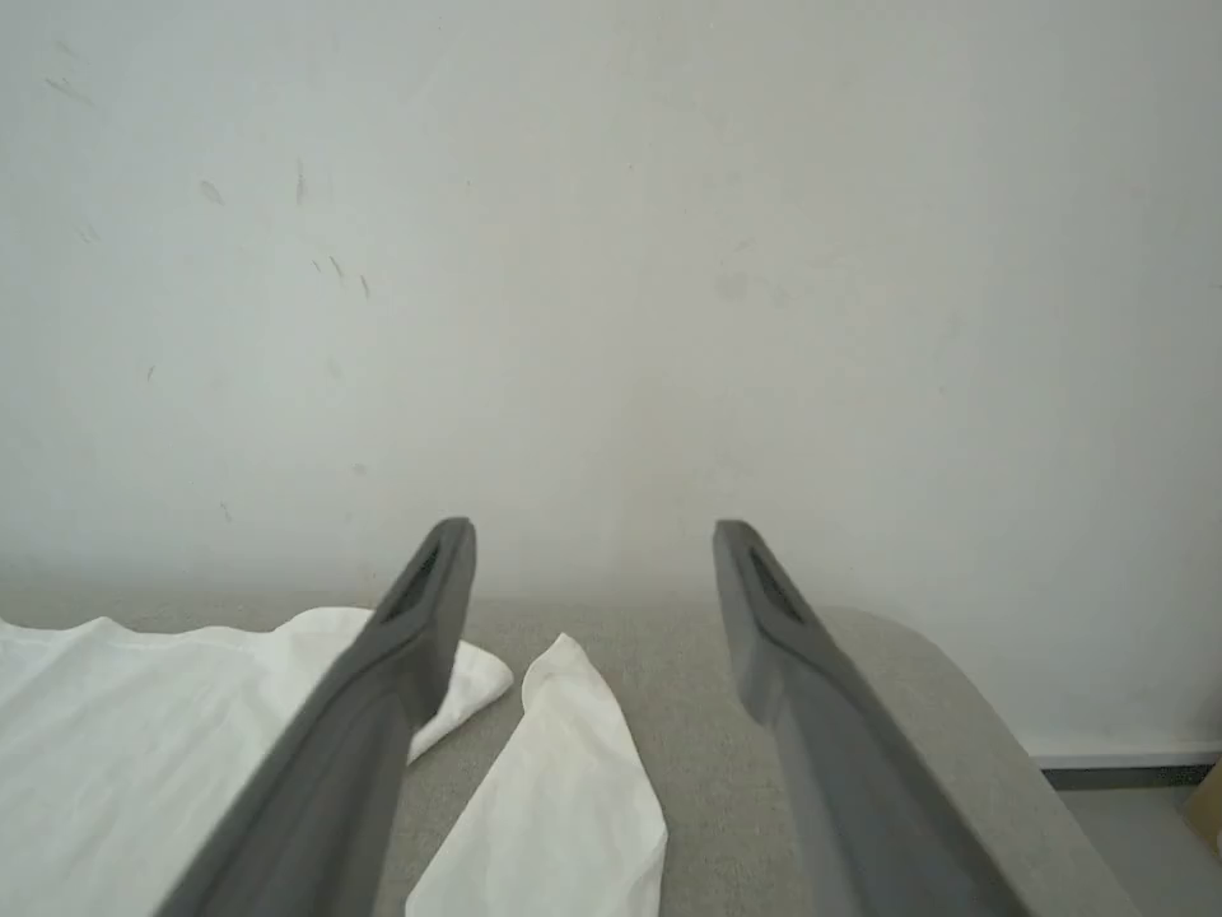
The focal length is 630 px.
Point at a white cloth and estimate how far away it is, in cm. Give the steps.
Pixel: (558, 838)
Opposite edges: (487, 775), (663, 868)
Size in the image = √((663 - 487)² + (868 - 775)²) = 199 px
Real size ≈ 8.9 cm
Depth = focal length · real size / size in the image = 630 · 8.9 / 199 = 28.2 cm
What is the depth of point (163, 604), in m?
0.42
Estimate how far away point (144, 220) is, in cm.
42.6
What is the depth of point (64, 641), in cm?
36.6
